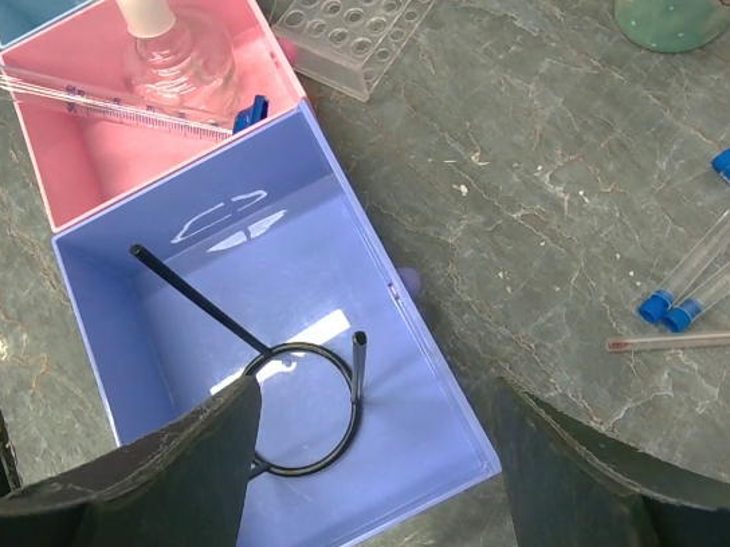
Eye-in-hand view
What lateral direction should the gripper take to approach the blue cap @ (681, 315)?
right
The pink bin @ (90, 161) is fixed in place; which horizontal direction should the blue cap @ (681, 315) be shifted to reach it?
left
is the pink bin @ (90, 161) down or up from the blue cap @ (681, 315) in the photo? one word answer
up
